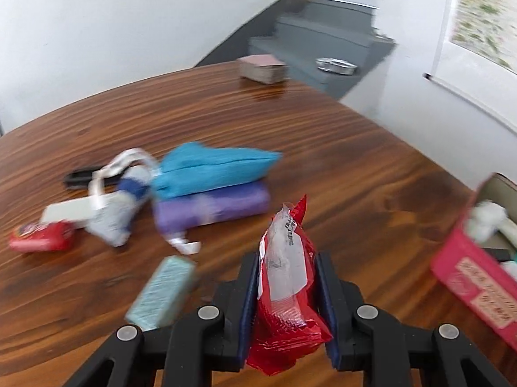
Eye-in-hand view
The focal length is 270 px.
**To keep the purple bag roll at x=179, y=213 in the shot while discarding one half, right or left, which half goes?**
right

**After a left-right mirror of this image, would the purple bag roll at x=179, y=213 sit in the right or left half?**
right

